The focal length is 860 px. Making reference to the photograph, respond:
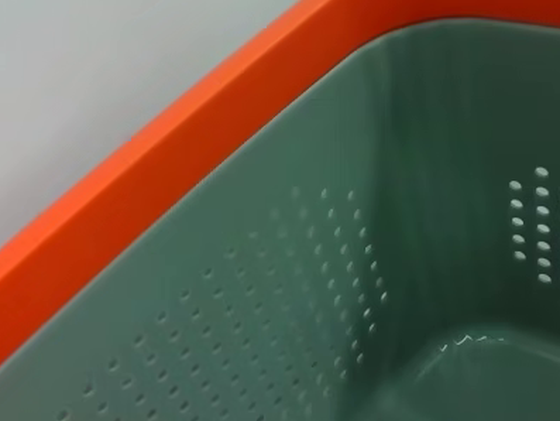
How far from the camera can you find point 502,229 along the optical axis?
0.337 m

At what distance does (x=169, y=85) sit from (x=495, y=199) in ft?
0.433

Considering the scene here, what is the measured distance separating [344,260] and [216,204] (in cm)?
7.7

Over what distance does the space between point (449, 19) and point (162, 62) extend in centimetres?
9.3

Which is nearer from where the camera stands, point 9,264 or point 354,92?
point 9,264

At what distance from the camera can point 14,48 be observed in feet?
0.771

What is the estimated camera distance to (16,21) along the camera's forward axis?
0.232 m

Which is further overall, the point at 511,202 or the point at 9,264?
the point at 511,202

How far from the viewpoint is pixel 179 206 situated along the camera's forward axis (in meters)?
0.254

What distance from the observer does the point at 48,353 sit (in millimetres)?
240

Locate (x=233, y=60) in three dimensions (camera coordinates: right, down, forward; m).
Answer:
(-0.014, -0.045, 0.255)

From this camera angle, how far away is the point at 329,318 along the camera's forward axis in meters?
0.333

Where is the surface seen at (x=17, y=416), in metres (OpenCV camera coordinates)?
(-0.072, 0.057, 0.241)

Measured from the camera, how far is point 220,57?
0.290 metres

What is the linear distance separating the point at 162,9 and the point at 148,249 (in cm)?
7.4

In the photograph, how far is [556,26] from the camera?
0.259m

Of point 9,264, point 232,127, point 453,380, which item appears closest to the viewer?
point 9,264

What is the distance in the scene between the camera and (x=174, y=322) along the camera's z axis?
0.891ft

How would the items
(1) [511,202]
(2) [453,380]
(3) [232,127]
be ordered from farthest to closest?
(2) [453,380]
(1) [511,202]
(3) [232,127]

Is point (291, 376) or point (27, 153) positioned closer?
point (27, 153)

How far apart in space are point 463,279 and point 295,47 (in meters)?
0.148

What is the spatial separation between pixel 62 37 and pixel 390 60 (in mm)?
106

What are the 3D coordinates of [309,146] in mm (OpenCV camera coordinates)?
(10, -21, 283)
